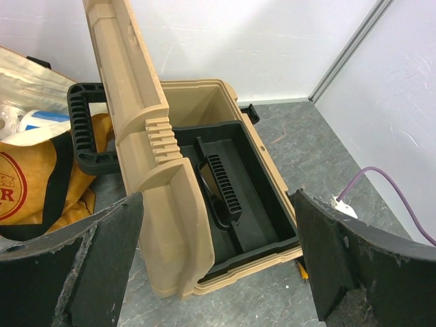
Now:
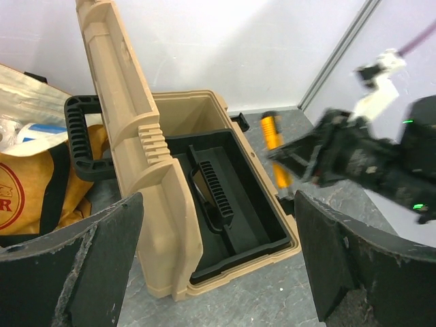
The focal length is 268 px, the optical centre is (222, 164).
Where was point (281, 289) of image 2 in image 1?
[287, 286]
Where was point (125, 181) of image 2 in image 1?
[130, 180]
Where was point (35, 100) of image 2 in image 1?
[38, 86]
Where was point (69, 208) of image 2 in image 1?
[73, 199]
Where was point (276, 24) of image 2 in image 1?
[291, 11]
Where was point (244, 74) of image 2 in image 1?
[255, 63]
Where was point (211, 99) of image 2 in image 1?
[220, 89]
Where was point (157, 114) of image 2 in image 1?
[166, 106]
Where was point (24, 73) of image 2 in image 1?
[27, 57]
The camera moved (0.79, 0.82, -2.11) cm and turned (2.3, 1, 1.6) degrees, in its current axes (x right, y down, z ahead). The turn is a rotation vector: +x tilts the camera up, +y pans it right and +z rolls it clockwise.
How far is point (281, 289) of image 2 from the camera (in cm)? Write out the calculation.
Same point in image 1: (287, 286)
Lens distortion: small
Corrected for the turn = (287, 286) rotated by (-2.3, -1, -1.6) degrees = (287, 297)
Shift in y = 297 - 289 = 8 px, too small to triangulate
Depth ≈ 60.5 cm
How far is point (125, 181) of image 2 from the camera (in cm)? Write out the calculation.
Same point in image 1: (130, 180)
Lens distortion: small
Corrected for the turn = (130, 180) rotated by (-2.3, -1, -1.6) degrees = (125, 194)
Shift in y = 194 - 181 = 13 px
Pixels from centre = 194 - 164 = 30 px
Depth = (focal length × move down - pixels from centre × move ahead) / shift = (268 × 0.82 - 30 × (-2.11)) / 13 = (219.76 - (-63.3)) / 13 = 283.06 / 13 = 21.8 cm
